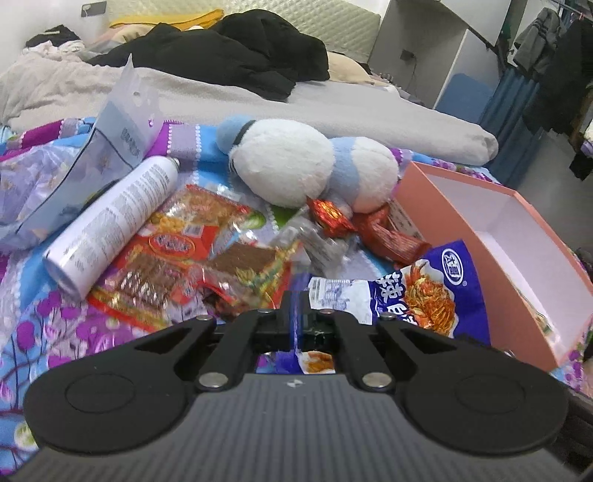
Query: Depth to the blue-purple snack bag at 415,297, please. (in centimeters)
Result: 21.5 centimeters
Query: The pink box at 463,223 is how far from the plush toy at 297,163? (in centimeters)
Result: 20.3 centimeters
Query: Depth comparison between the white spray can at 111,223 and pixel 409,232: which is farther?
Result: Pixel 409,232
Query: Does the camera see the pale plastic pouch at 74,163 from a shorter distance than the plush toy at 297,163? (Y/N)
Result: Y
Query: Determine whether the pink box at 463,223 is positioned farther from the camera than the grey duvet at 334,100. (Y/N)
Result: N
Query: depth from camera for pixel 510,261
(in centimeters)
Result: 45.4 centimeters
